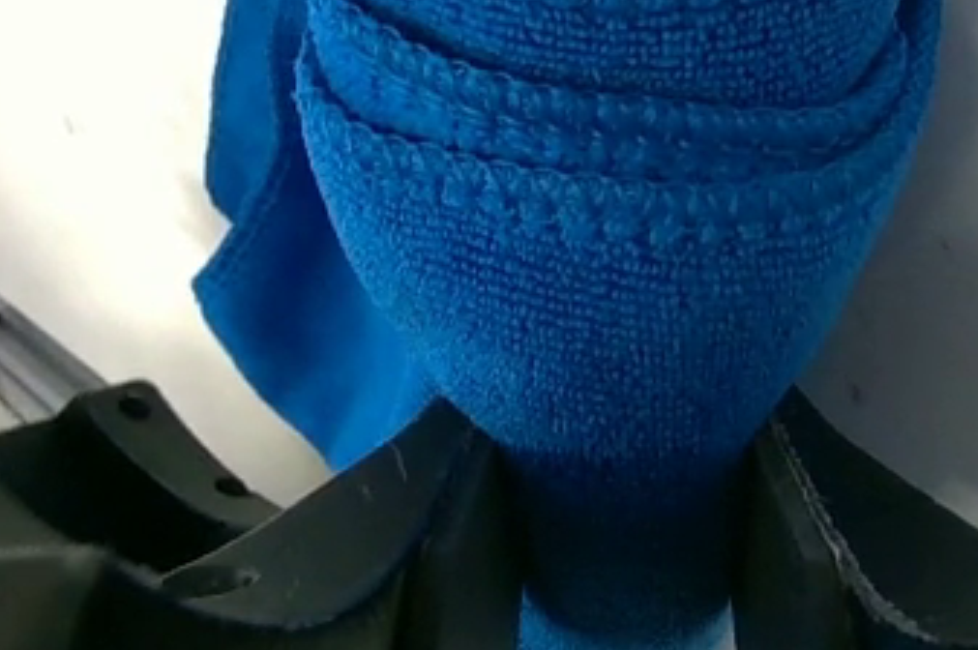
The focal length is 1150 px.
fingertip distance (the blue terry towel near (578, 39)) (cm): 7.0
